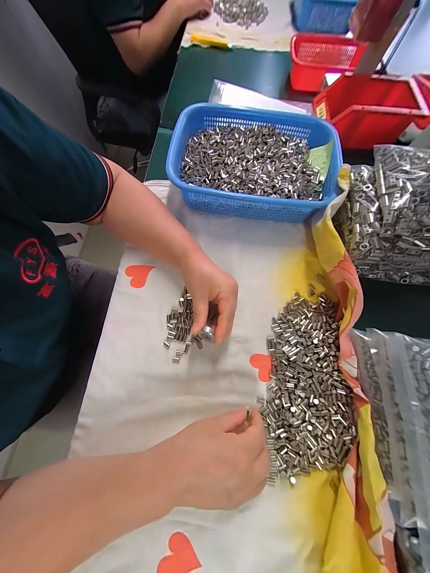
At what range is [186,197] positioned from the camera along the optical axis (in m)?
0.319

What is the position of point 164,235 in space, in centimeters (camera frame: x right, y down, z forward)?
(-7.5, -7.6, 27.0)

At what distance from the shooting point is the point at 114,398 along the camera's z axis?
0.817 feet

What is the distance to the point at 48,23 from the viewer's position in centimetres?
57.0

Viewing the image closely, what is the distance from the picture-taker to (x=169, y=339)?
0.275 meters

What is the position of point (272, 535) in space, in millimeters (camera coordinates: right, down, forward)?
(67, 291, 212)

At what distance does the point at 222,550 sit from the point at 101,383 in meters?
0.242

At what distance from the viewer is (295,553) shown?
0.676ft

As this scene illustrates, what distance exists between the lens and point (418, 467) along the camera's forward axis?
0.179m

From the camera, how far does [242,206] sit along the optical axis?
30.9 centimetres

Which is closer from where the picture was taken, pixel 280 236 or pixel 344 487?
pixel 344 487

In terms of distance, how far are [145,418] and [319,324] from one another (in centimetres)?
28.6

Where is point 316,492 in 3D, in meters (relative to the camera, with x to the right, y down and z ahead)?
(0.127, 0.257, 0.225)

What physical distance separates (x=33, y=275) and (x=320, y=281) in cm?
39.2

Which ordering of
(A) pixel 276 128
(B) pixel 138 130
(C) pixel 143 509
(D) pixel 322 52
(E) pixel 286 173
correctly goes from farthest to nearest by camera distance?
(B) pixel 138 130, (D) pixel 322 52, (A) pixel 276 128, (E) pixel 286 173, (C) pixel 143 509

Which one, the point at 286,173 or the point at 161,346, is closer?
the point at 161,346

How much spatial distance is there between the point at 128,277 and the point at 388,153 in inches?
16.45

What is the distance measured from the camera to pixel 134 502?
0.162 meters

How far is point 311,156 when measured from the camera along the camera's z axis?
0.338 meters

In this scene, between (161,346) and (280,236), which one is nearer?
(161,346)

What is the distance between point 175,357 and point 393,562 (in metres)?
0.310

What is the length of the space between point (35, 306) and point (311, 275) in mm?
387

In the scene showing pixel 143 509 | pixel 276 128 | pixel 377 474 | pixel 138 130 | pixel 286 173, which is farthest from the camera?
pixel 138 130
